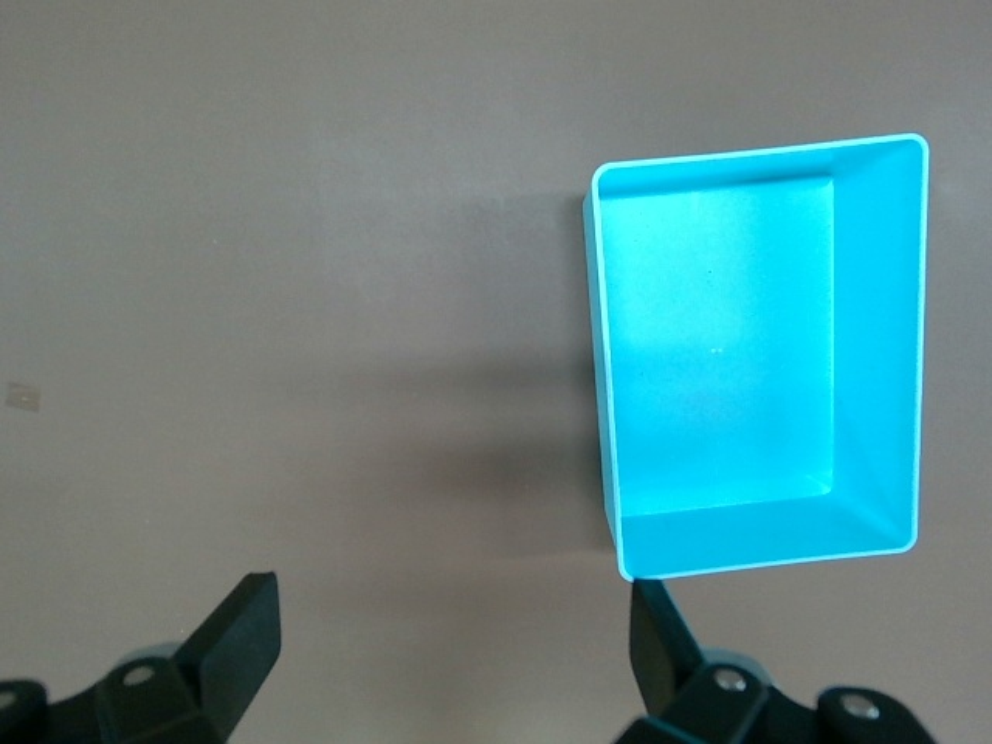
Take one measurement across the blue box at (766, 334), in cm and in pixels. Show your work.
Real span ≈ 32.3 cm
Edges: (753, 150), (783, 563)
Span in pixels = √((783 - 753)² + (563 - 150)²) = 414 px
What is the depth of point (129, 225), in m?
0.516
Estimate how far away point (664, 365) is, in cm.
54.7
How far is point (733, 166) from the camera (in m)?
0.455
